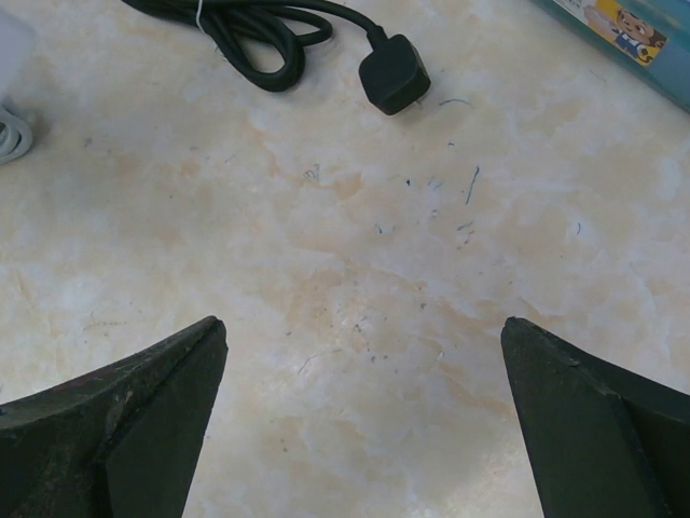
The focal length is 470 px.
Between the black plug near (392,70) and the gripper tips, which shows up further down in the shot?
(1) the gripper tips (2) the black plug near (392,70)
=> (1) the gripper tips
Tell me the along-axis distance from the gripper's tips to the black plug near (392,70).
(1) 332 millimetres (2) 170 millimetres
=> (2) 170 millimetres
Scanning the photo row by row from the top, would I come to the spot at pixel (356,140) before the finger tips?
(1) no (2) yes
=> (2) yes
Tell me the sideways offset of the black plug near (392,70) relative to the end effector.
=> Right by 12 millimetres.
